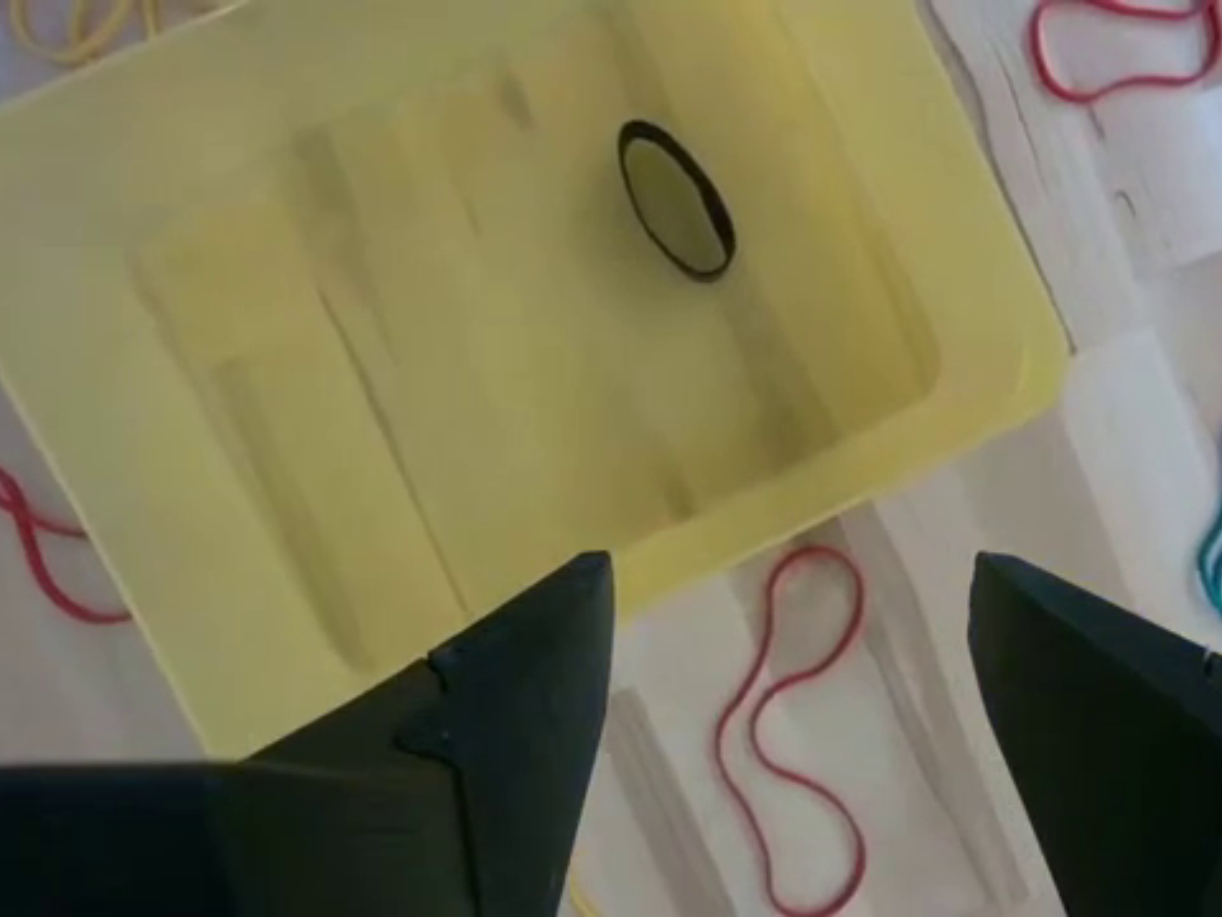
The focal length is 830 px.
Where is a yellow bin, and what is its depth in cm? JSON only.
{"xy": [385, 385], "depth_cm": 27.5}
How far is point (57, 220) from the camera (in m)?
0.25
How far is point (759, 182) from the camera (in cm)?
28.1
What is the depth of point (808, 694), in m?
0.29
